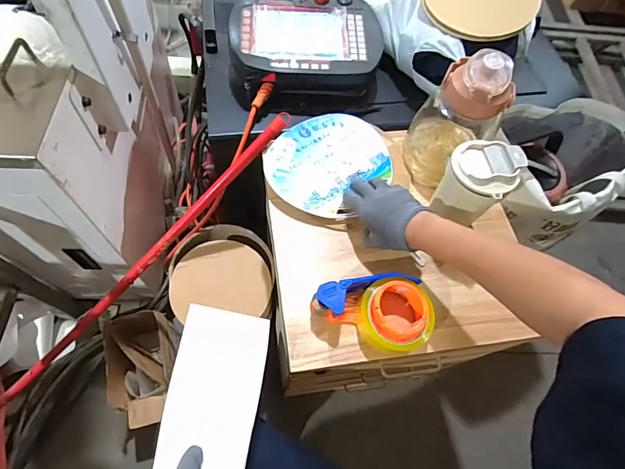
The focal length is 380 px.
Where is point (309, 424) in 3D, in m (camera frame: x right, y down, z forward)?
(-0.010, 0.498, 1.020)

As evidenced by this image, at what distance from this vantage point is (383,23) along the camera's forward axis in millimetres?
734

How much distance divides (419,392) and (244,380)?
2.375 feet

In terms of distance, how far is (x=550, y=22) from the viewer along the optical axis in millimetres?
1803

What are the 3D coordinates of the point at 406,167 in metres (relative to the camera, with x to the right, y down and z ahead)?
(0.167, -0.121, 0.687)

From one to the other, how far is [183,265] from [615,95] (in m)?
1.750

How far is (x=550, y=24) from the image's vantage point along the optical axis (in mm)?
1806

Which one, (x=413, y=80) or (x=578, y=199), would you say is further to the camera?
(x=413, y=80)

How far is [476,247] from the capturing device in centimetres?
45.1

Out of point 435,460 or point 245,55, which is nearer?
point 245,55

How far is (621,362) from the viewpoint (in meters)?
0.297

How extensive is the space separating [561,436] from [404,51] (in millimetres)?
649

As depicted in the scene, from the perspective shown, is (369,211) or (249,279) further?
(249,279)

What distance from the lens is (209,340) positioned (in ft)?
1.529

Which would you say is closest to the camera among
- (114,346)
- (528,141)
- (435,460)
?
(528,141)

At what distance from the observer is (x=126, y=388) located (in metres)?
0.867

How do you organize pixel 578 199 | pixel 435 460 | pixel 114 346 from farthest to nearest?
pixel 435 460 → pixel 114 346 → pixel 578 199

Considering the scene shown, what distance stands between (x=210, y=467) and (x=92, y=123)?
0.543 meters

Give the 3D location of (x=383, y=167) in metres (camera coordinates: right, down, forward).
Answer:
(0.123, -0.118, 0.668)

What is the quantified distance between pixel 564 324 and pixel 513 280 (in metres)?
0.059

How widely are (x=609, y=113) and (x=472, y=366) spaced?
26.29 inches

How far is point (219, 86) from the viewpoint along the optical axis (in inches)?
29.69

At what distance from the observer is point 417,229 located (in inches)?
19.99
